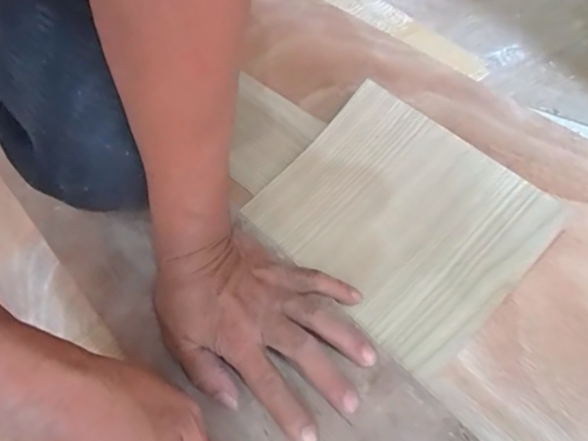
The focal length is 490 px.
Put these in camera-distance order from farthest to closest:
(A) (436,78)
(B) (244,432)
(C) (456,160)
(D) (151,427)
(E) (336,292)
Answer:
(A) (436,78)
(C) (456,160)
(E) (336,292)
(B) (244,432)
(D) (151,427)

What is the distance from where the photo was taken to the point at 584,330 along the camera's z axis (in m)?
0.360

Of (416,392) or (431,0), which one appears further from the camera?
(431,0)

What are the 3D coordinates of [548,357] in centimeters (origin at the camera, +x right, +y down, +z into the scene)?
(17.5, 9.4, 35.2)

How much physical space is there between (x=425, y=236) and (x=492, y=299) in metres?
0.069

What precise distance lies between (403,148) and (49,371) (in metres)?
0.328

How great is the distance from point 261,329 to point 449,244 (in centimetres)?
16.8

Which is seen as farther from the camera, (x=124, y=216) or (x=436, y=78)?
(x=436, y=78)

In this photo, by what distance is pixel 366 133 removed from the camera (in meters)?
0.451

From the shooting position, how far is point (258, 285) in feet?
1.148

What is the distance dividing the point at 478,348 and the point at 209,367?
0.190 meters

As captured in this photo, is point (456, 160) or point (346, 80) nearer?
point (456, 160)

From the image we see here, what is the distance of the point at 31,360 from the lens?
0.232 m

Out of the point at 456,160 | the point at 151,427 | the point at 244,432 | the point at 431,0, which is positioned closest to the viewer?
the point at 151,427

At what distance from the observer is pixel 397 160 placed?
43.9 centimetres

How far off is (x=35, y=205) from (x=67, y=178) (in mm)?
131

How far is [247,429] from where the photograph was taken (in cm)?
32.8

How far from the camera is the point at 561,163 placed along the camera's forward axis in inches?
17.24

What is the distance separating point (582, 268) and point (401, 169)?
6.12 inches

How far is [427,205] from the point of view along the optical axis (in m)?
0.417

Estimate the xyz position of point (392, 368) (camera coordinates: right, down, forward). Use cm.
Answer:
(6.7, 10.1, 34.3)

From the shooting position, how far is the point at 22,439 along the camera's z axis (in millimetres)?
238

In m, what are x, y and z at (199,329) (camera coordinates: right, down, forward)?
(-0.065, 0.074, 0.333)
